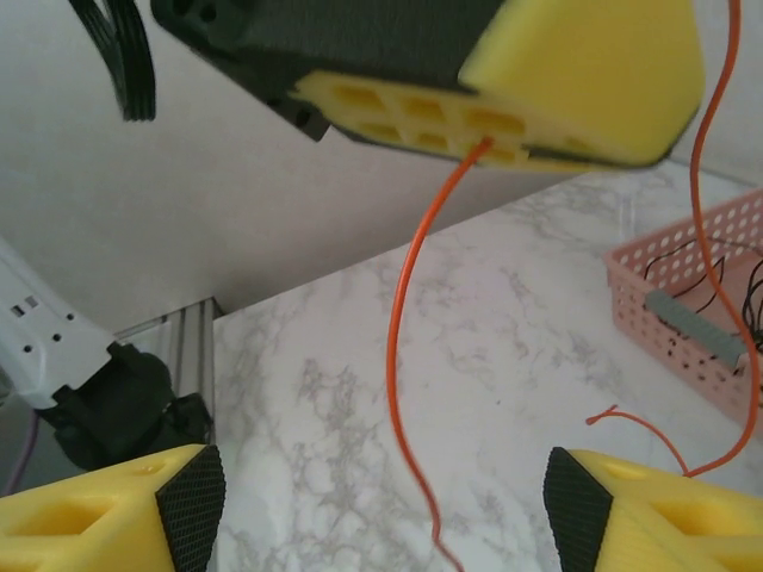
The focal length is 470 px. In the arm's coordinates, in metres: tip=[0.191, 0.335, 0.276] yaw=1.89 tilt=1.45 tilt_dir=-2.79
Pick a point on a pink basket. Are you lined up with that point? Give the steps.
Pink basket: at (730, 396)
Where the gripper would land if lowered vertically: below the picture
Gap right in the picture ≈ 0.206 m
Gap up in the picture ≈ 0.186 m
Picture right, in the arm's axes = (cos(yaw), sin(yaw)) = (cos(1.89), sin(1.89)) = (-0.314, 0.949)
Picture up, in the arm's axes = (-sin(yaw), cos(yaw)) = (-0.949, -0.314)
Move = gap right × picture right + gap up × picture up = 0.206 × (-0.314, 0.949) + 0.186 × (-0.949, -0.314) = (-0.241, 0.137) m
New position = tip + move = (0.191, 0.335) + (-0.241, 0.137) = (-0.050, 0.472) m
Distance to move = √((-0.241)² + 0.137²) = 0.277 m
Lined up (within 0.02 m)? 0.277 ≥ 0.02, so no
